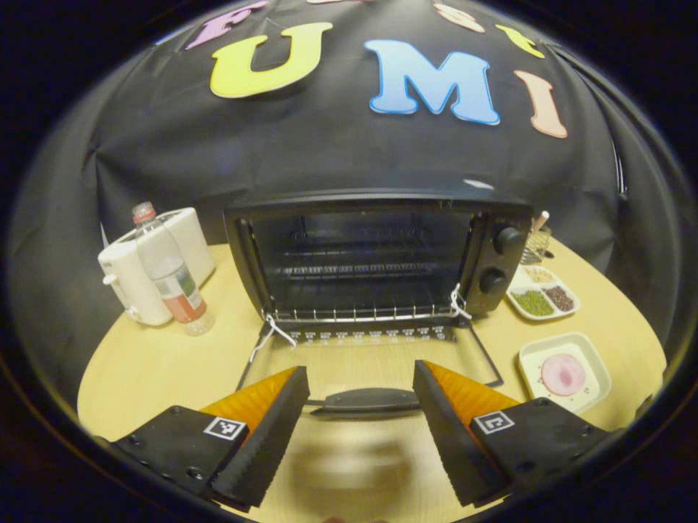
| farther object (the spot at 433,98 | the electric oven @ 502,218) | the spot at 433,98 |
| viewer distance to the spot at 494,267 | 23.8 centimeters |
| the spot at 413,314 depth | 27.2 centimeters |
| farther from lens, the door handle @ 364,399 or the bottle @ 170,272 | the bottle |
